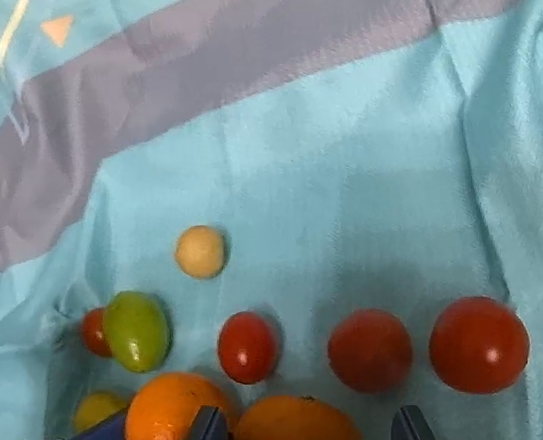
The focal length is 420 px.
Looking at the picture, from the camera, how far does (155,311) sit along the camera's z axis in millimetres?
204

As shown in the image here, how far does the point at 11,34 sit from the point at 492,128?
420 millimetres

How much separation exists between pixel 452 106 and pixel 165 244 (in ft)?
0.562

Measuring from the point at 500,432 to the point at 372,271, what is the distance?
3.20 inches

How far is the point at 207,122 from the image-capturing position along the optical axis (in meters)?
0.243

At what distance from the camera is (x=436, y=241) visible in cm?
15.6

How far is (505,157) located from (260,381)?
133 mm

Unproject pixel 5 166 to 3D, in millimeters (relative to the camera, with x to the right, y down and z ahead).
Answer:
(-307, -77, 420)

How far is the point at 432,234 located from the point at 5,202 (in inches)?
17.67

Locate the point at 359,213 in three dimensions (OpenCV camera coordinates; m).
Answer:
(0.038, -0.003, 0.184)

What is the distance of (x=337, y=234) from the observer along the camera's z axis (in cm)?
18.5

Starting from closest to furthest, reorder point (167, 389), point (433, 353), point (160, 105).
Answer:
point (433, 353)
point (167, 389)
point (160, 105)

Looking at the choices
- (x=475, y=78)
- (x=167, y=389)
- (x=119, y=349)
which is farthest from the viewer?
(x=119, y=349)

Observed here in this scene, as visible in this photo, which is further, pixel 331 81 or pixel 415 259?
pixel 331 81

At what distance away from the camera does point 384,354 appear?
125 mm

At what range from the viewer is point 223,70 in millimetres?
271

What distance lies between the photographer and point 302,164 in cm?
21.5

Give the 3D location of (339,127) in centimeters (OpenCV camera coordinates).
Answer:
(3.3, -4.8, 21.0)

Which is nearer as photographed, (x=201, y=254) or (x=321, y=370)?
(x=321, y=370)

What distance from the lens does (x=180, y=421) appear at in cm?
13.5

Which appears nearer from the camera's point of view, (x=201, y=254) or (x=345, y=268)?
(x=345, y=268)

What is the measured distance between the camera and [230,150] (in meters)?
0.238

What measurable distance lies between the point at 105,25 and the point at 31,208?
187 millimetres
